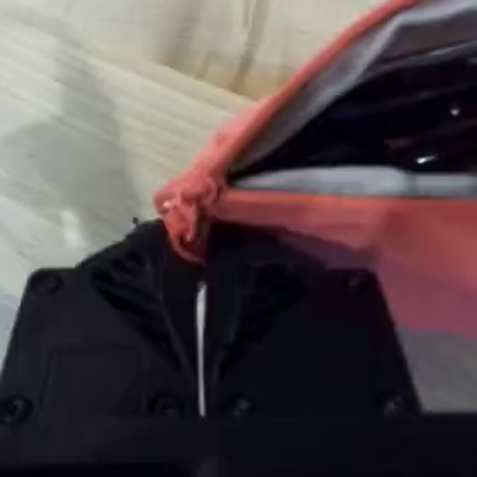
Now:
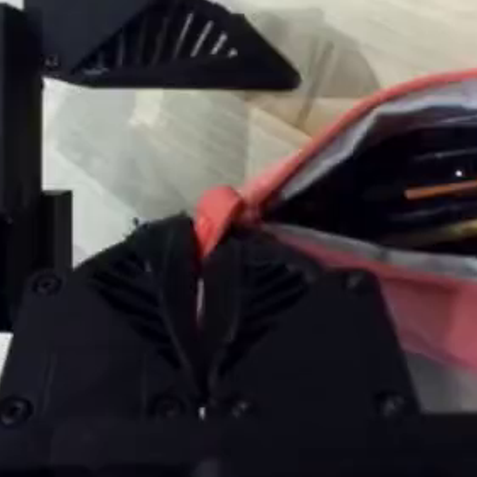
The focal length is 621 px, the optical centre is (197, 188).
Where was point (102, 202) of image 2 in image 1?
out of view
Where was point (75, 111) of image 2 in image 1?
out of view
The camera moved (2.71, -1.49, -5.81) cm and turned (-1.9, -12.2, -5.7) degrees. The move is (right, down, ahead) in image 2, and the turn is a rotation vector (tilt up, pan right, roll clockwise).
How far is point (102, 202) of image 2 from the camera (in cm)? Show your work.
Match in image 1: out of view, so can't triangulate
Depth by eye ~ 39.1 cm
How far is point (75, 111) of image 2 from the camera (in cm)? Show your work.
Match in image 1: out of view, so can't triangulate
Depth by eye ~ 40.4 cm
